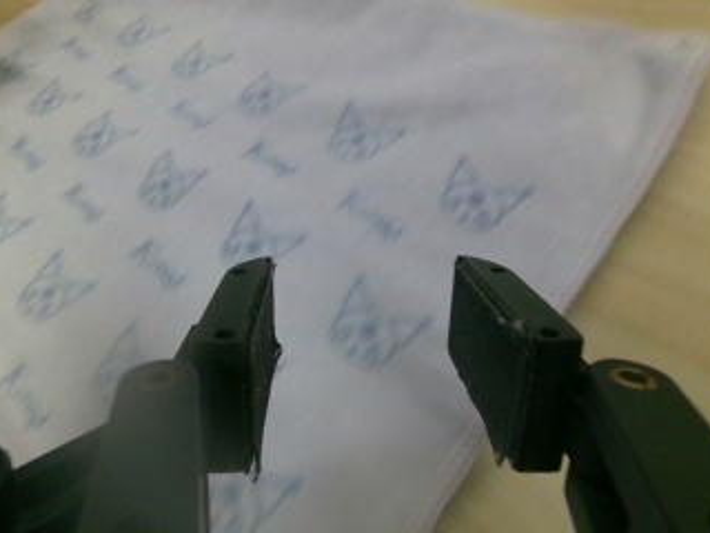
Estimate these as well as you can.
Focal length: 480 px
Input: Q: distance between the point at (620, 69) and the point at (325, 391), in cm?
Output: 16.7
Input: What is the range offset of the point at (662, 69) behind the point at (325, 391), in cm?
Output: 4.7
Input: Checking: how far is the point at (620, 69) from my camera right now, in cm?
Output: 19.4
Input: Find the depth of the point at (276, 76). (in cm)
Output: 22.4
